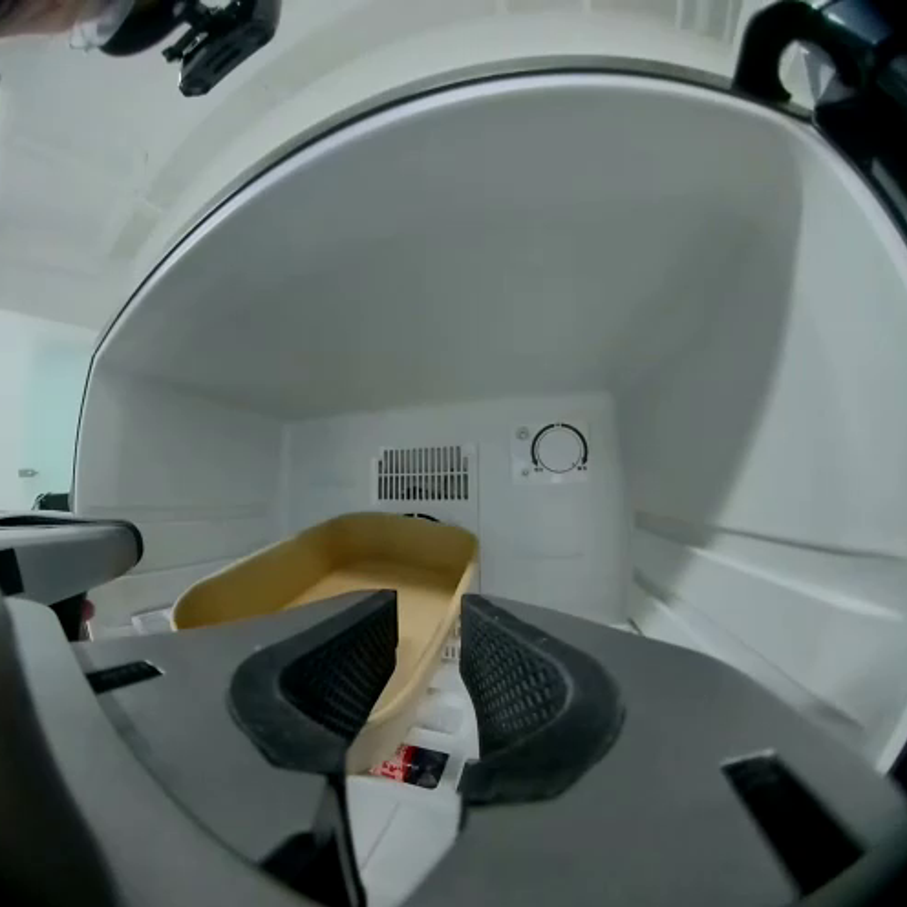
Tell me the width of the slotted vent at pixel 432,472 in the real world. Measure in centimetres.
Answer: Roughly 5.0 centimetres
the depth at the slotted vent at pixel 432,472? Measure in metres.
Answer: Roughly 0.253 metres
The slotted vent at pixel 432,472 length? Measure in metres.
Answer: Roughly 0.089 metres
